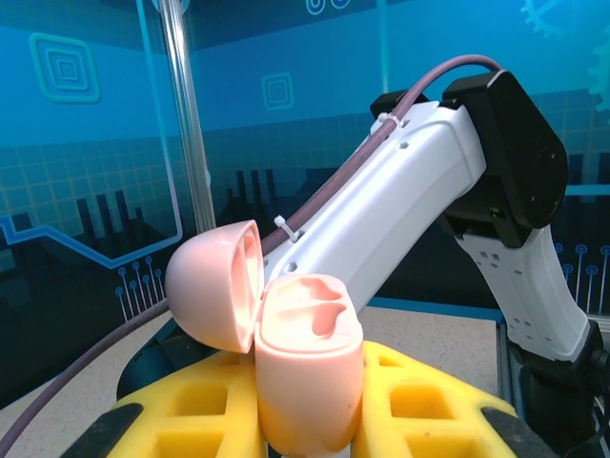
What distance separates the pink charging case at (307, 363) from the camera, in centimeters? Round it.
Around 6 centimeters.

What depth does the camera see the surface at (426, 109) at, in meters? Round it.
That's 0.22 meters.

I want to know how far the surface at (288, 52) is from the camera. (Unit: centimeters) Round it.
Maybe 81 centimeters.

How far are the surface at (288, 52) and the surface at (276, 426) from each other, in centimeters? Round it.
Roughly 85 centimeters in a straight line.

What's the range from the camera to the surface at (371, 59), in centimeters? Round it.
74 centimeters.

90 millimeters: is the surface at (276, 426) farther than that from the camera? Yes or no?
no

